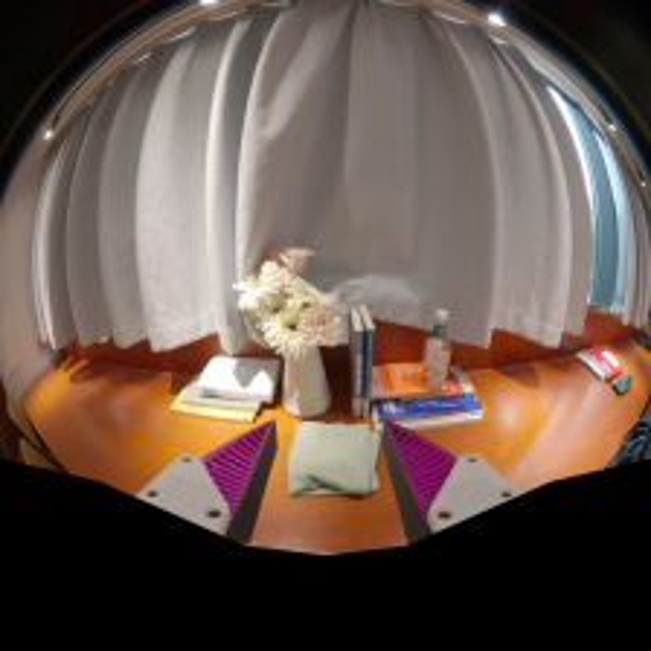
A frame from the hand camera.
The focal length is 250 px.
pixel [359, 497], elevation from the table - 0.0 cm
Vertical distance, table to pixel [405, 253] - 37.1 cm
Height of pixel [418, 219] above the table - 46.2 cm
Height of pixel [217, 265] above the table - 38.6 cm
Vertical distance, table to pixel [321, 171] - 58.9 cm
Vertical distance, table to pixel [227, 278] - 35.4 cm
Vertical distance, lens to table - 45.0 cm
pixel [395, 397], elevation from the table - 3.3 cm
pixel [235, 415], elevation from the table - 1.5 cm
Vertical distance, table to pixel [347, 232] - 42.7 cm
